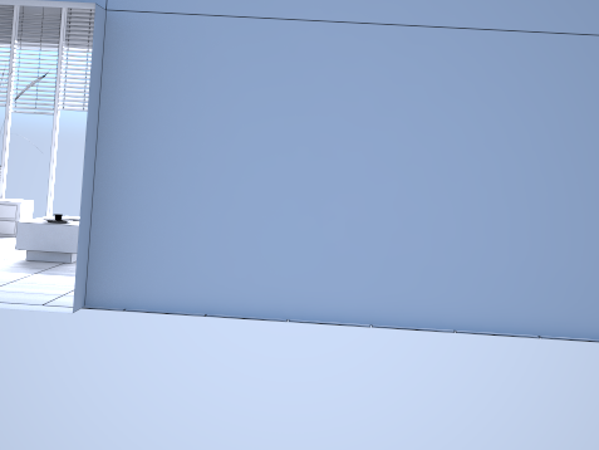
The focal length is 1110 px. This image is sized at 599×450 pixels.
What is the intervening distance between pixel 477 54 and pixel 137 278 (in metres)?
3.03

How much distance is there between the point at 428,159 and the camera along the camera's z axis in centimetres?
823

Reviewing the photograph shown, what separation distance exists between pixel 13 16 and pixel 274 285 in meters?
7.84

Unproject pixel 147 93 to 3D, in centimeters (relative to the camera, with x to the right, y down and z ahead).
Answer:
(-115, -98, 829)

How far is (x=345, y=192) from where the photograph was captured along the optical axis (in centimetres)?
826

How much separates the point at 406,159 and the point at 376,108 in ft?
1.42

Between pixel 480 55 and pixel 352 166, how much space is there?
49.7 inches

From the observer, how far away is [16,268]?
419 inches

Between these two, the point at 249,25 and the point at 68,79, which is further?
the point at 68,79

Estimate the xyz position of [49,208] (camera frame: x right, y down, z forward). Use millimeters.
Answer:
(-3276, -221, 14613)

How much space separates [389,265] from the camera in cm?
828

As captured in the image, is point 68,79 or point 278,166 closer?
point 278,166

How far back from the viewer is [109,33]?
326 inches

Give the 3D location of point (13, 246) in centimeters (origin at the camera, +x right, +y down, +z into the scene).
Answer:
(-326, 25, 1276)

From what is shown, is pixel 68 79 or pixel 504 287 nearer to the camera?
pixel 504 287

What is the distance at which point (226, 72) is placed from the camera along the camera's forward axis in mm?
8248

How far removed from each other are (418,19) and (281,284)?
222cm

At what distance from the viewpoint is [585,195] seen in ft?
26.9

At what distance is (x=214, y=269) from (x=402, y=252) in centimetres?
140

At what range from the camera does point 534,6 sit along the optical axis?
8135 mm

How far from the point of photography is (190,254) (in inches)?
328
